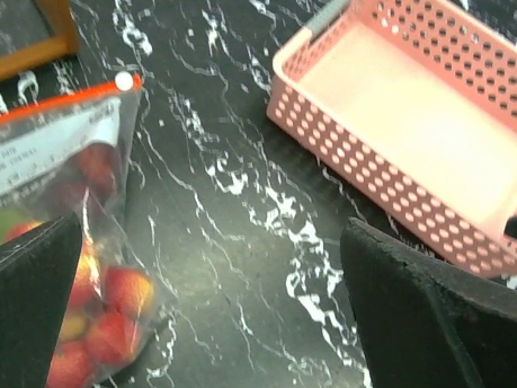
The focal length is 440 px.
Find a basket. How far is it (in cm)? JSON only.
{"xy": [417, 103], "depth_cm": 50.3}
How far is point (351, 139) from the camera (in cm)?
39.3
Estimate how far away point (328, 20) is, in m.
0.442
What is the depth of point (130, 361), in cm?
30.8
